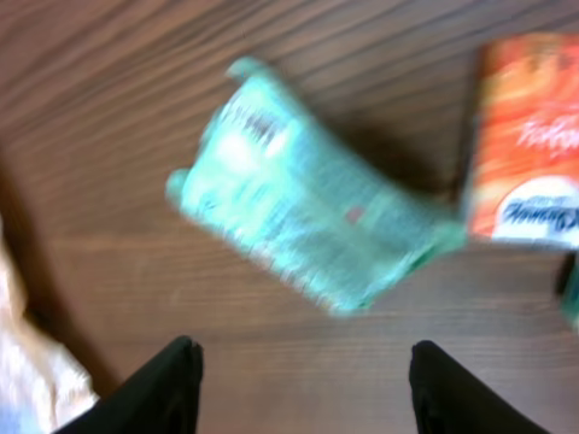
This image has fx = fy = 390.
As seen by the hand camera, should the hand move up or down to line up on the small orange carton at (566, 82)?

Looks like up.

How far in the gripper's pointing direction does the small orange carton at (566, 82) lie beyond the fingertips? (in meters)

Around 0.067 m to go.

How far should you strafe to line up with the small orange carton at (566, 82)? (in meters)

For the small orange carton at (566, 82): 0.085 m to the right.

